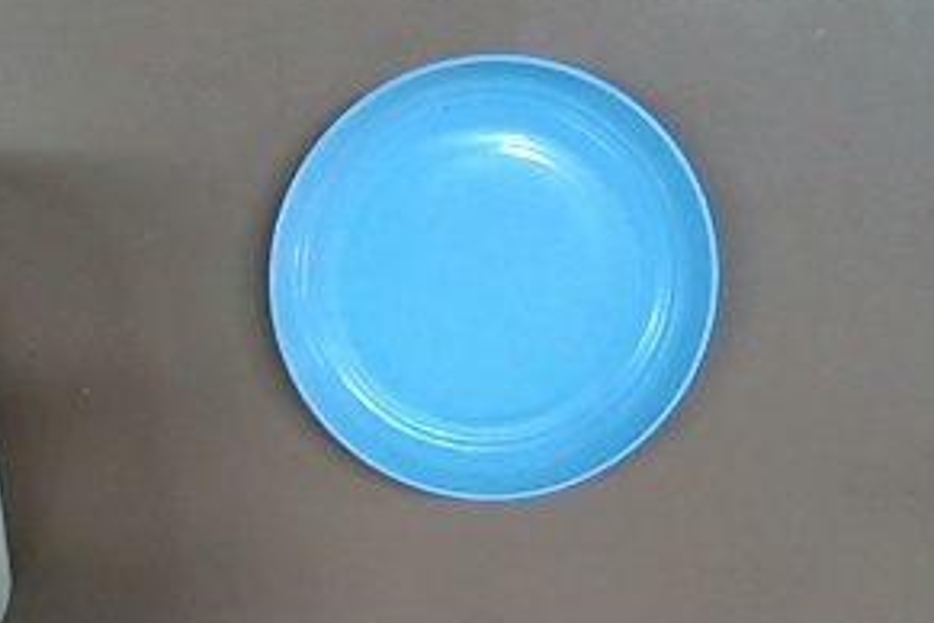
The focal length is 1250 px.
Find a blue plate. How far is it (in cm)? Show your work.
Position in the image: (495, 255)
Opposite edges: (271, 277), (717, 277)
Apparent span = 717 - 271 = 446 px
True span ≈ 20.0 cm
Distance from the camera = focal length × true span / apparent span = 1250 × 20.0 / 446 = 56.1 cm
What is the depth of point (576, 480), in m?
0.57
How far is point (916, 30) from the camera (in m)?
0.56
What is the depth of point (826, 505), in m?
0.59
